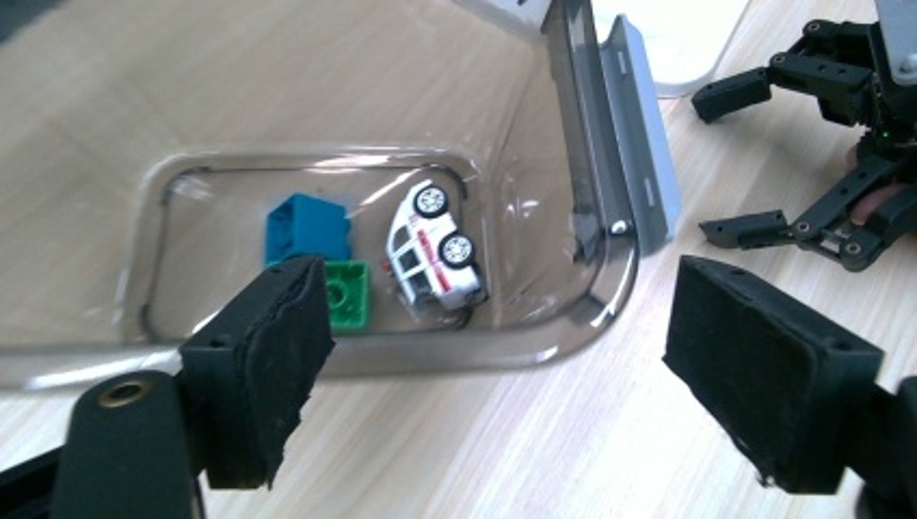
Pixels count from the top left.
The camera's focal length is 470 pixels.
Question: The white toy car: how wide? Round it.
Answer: 4 cm

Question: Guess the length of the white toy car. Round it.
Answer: 6 cm

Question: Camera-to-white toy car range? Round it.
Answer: 22 cm

